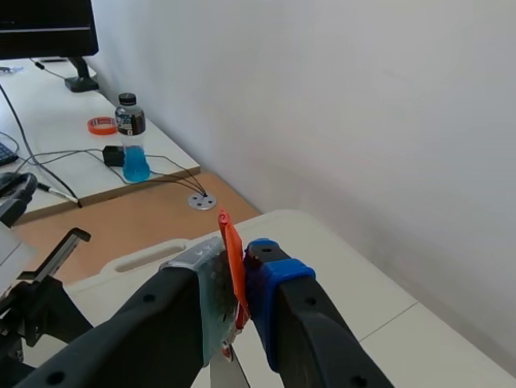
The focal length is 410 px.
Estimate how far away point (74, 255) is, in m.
0.86
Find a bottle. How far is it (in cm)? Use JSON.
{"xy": [129, 115], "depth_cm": 95.7}
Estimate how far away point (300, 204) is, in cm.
91.7
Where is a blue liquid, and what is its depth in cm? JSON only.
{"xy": [136, 168], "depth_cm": 107.1}
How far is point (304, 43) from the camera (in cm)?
73.5
